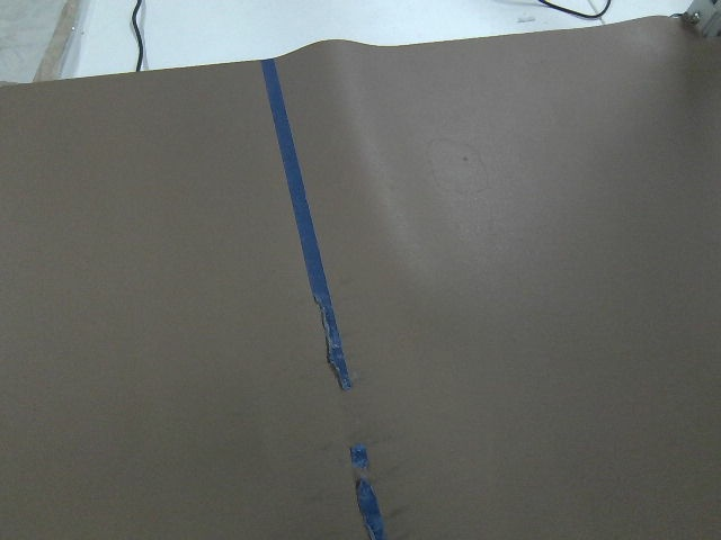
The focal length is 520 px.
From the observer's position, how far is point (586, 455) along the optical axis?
285 mm

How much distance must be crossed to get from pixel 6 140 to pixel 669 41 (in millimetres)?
519

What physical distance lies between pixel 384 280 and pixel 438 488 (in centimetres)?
12.1

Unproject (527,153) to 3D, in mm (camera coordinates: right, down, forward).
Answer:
(120, -86, 377)

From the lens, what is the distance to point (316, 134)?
0.368m

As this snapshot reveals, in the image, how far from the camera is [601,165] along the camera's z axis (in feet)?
1.239

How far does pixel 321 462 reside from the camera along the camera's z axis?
0.892 ft

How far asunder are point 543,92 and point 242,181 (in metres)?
0.240

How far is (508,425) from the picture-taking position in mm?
289

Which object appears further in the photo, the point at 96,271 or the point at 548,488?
the point at 96,271

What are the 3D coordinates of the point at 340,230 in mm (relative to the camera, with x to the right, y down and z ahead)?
(-13, -28, 335)

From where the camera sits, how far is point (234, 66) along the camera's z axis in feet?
1.276

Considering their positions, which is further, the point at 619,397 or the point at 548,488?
the point at 619,397

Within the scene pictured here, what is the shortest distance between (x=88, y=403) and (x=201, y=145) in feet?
0.584

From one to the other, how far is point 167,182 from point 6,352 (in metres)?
0.134

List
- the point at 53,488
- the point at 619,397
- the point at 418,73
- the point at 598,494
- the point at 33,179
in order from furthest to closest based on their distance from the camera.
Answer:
the point at 418,73 → the point at 33,179 → the point at 619,397 → the point at 598,494 → the point at 53,488

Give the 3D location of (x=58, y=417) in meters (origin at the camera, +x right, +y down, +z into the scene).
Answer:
(-0.157, 0.075, 0.271)

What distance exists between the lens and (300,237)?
1.083 feet

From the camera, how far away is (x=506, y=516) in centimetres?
26.8

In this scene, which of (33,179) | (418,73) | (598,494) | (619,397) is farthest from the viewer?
(418,73)

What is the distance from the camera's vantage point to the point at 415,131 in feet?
1.238

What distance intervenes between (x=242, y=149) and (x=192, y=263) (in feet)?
0.300

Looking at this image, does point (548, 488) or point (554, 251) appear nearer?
point (548, 488)
